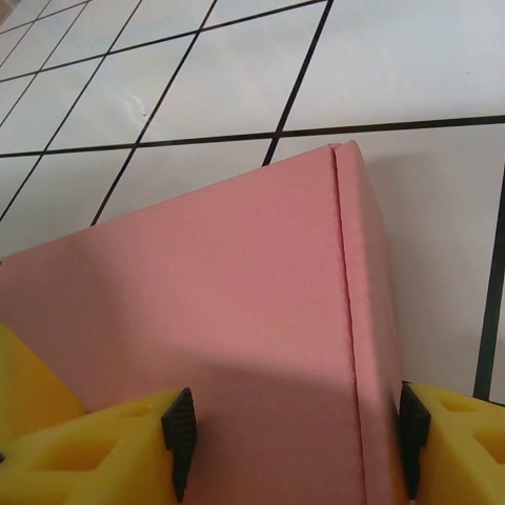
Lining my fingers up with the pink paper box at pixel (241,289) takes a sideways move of 0.014 m left.
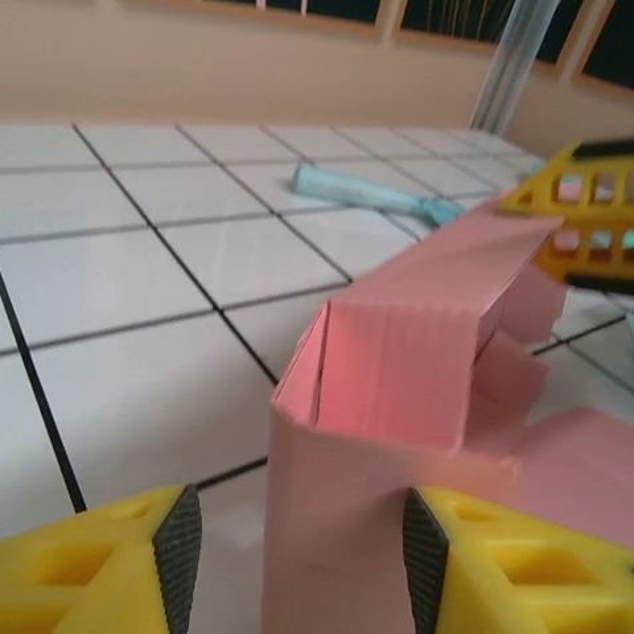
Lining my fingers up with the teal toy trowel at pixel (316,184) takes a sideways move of 0.014 m right.
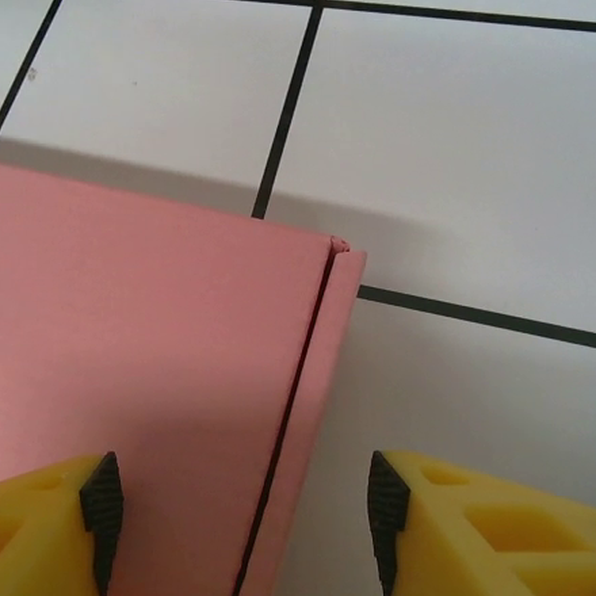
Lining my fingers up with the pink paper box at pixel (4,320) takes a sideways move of 0.051 m left.
